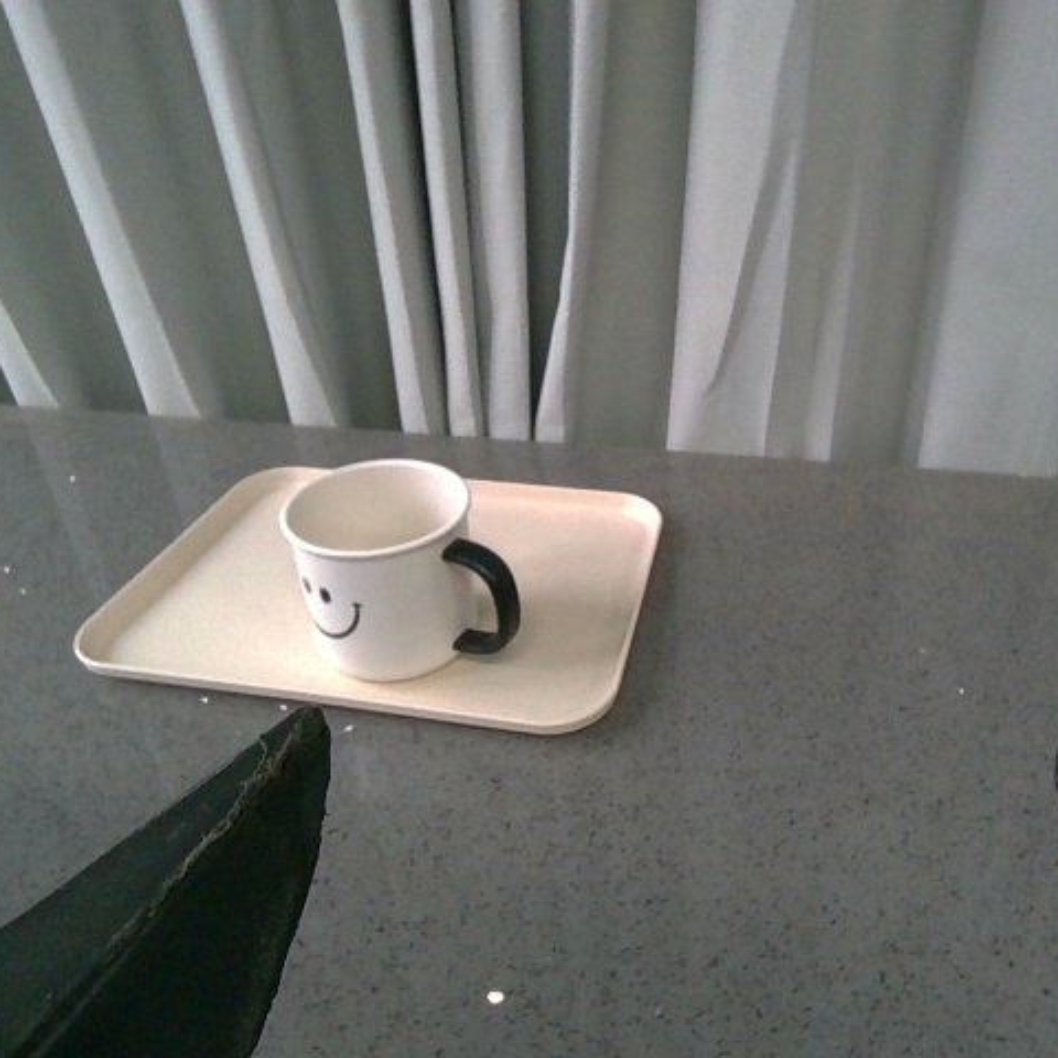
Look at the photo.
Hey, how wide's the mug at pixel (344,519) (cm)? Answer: Roughly 9.2cm
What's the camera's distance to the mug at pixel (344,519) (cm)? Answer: Roughly 48.6cm
